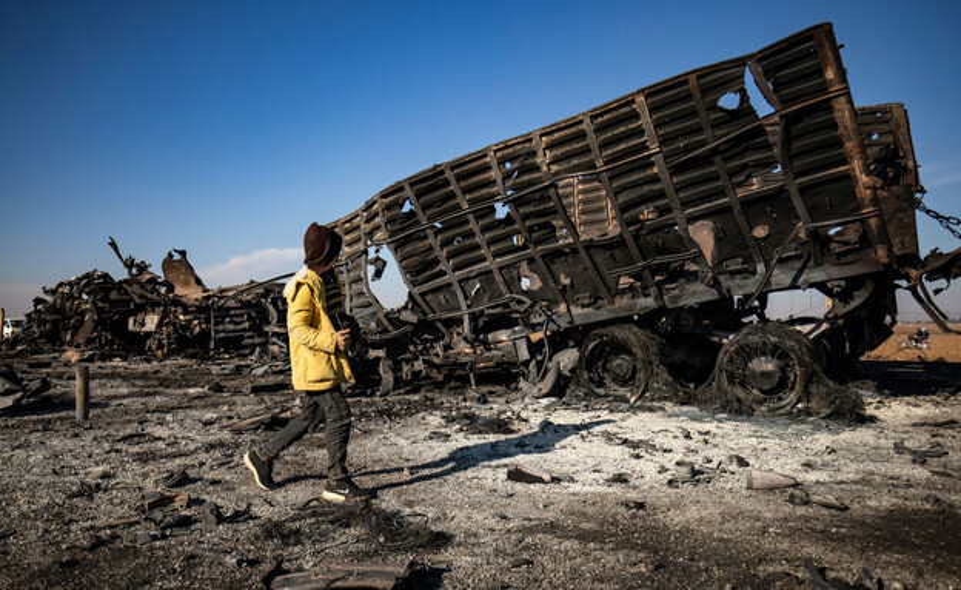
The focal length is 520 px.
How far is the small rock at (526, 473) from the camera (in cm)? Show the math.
Endpoints: (506, 470), (552, 482)
Real size ≈ 36.8 cm
Apparent size = √((552 − 506)² + (482 − 470)²) = 48 px
Depth = focal length × real size / apparent size = 520 × 36.8 / 48 = 398.7 cm
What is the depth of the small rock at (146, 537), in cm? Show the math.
Endpoints: (133, 538), (161, 535)
Real size ≈ 16.4 cm
Apparent size = √((161 − 133)² + (538 − 535)²) = 28 px
Depth = focal length × real size / apparent size = 520 × 16.4 / 28 = 304.6 cm
